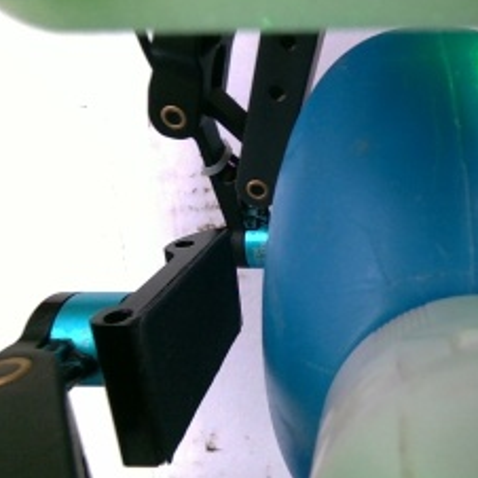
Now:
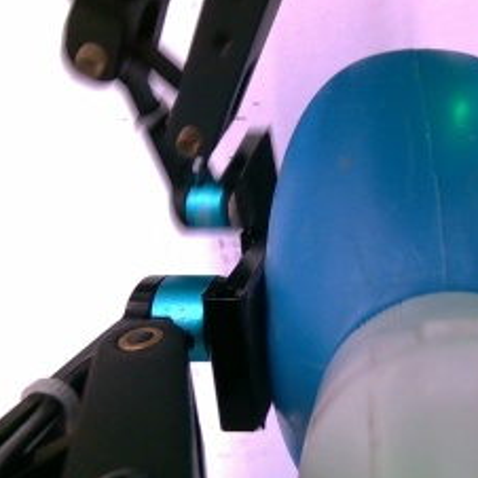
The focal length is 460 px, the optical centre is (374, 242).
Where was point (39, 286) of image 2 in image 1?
out of view
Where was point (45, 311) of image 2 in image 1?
out of view
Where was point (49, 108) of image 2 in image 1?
out of view
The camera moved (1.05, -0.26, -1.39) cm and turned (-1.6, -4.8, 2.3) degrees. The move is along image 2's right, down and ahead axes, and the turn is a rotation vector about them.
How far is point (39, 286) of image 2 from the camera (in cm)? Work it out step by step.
In image 1: out of view, so can't triangulate
Depth by eye ~ 31.8 cm
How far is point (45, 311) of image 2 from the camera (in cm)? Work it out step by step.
In image 1: out of view, so can't triangulate
Depth by eye ~ 32.1 cm
